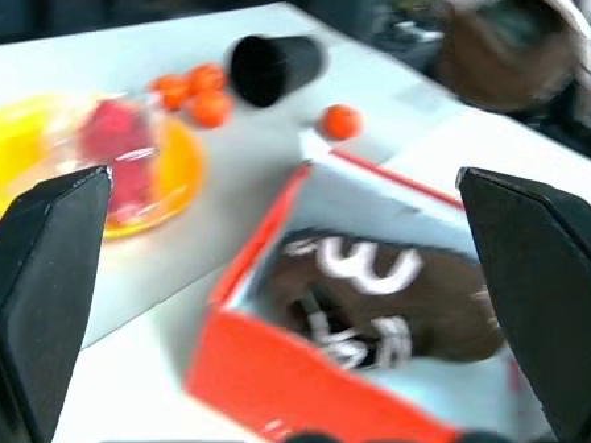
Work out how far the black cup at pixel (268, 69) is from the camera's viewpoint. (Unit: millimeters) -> 614
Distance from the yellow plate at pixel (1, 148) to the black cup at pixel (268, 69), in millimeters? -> 314
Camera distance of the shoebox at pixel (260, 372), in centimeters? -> 25.9
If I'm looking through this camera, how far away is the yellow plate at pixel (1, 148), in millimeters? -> 415
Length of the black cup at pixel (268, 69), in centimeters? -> 11.0
